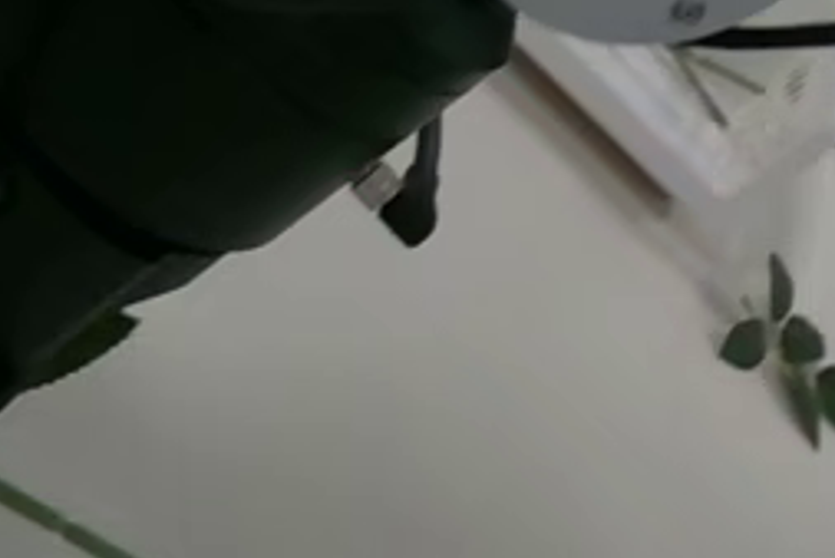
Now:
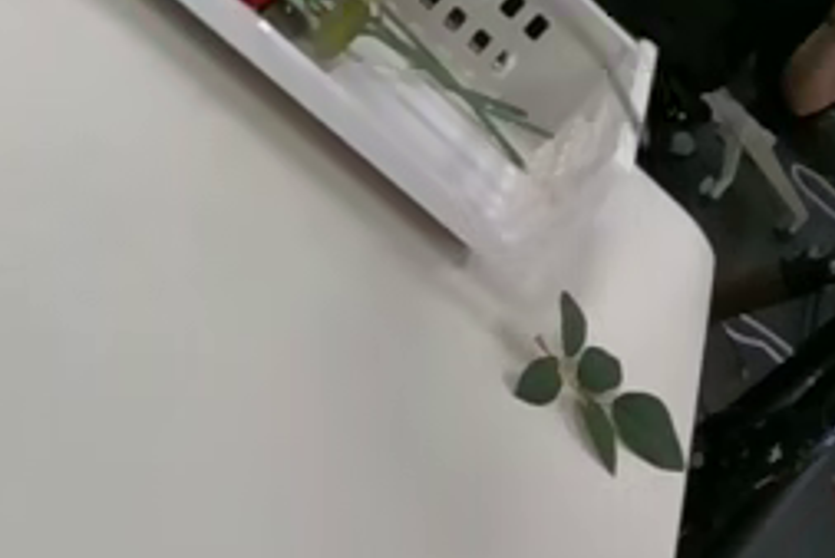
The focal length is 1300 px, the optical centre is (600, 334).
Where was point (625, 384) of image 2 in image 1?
[829, 357]
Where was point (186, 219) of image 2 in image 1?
hidden
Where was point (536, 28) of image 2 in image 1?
out of view
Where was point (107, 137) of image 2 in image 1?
hidden
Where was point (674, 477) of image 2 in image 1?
out of view
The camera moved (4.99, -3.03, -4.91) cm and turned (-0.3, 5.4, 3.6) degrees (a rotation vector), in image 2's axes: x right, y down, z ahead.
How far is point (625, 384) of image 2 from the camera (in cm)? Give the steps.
Same point in image 1: (829, 357)
Lens distortion: small
With the camera's turn undone = (829, 357) rotated by (0.3, -5.4, -3.6) degrees = (705, 340)
Parallax in x = 705 - 625 = 80 px
Pixels from centre = 705 - 600 = 105 px
Depth = (focal length × move right - pixels from centre × move ahead) / parallax = (1300 × 4.99 - 105 × (-4.91)) / 80 = (6487 - (-515.55)) / 80 = 7002.55 / 80 = 87.5 cm
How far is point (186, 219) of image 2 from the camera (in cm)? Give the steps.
Same point in image 1: hidden, so can't triangulate
Depth ≈ 65.9 cm
